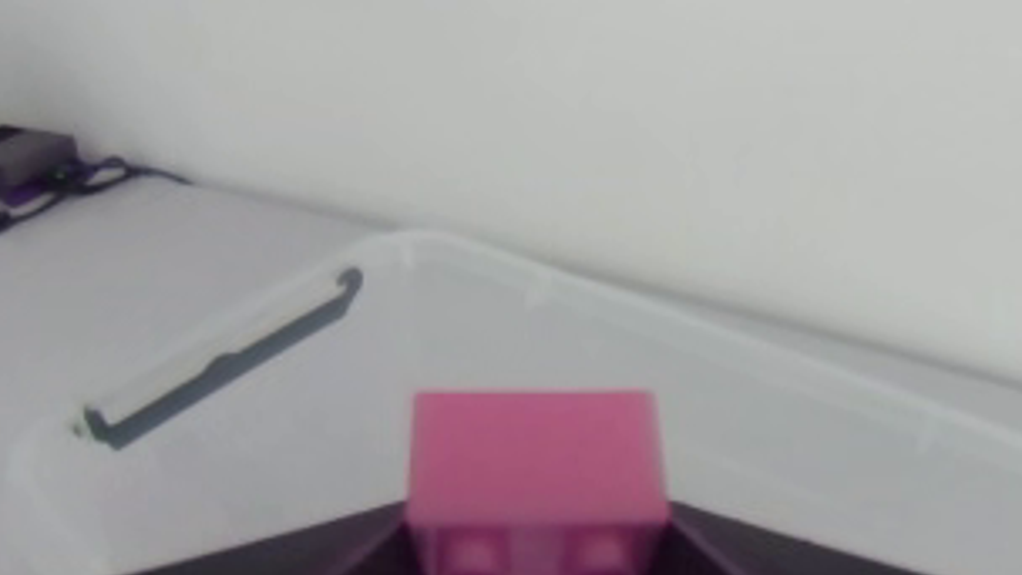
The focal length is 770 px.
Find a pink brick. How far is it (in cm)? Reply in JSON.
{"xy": [536, 492], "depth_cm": 9.6}
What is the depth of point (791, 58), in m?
0.491
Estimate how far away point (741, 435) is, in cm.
24.5
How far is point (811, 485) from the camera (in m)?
0.235
